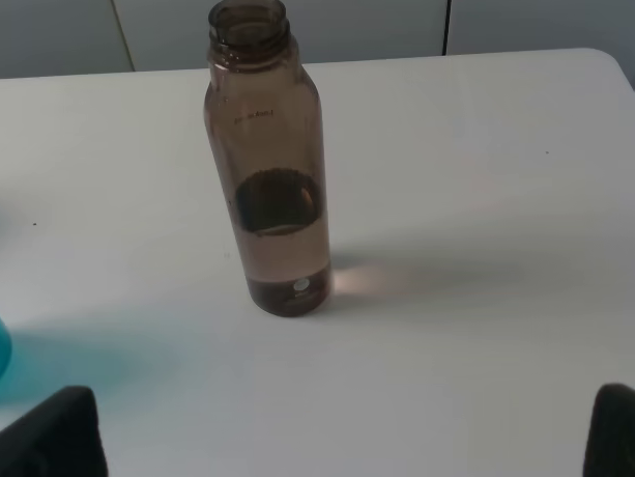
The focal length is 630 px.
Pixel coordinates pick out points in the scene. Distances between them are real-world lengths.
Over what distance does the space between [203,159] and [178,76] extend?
13.1 cm

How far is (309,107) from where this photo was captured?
1.085ft

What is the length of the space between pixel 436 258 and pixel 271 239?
5.88 inches

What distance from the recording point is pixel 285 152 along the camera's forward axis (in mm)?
339

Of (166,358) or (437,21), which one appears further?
(437,21)

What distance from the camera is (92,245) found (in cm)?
50.0

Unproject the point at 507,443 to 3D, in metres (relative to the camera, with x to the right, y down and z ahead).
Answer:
(0.115, 0.124, 0.384)

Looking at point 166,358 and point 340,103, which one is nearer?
point 166,358

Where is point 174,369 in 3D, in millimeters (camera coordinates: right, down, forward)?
(-96, 88, 425)

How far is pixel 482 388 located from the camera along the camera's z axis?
0.408 metres

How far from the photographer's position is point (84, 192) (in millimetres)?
539

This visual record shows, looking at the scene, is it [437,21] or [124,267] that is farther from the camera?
[437,21]

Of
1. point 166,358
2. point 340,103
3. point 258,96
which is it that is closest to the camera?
point 258,96

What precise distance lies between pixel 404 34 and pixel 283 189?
0.464 meters

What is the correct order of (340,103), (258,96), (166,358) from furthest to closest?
(340,103) → (166,358) → (258,96)

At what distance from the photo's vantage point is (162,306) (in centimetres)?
45.9

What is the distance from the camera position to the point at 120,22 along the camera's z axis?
74.7 cm

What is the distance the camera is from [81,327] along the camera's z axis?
1.480 ft

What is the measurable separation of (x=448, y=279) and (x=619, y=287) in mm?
121

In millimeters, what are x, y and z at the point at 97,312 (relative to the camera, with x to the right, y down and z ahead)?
(-158, 53, 458)

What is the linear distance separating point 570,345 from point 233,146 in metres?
0.263

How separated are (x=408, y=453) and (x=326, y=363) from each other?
7.9 centimetres

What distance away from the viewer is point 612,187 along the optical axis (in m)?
0.518
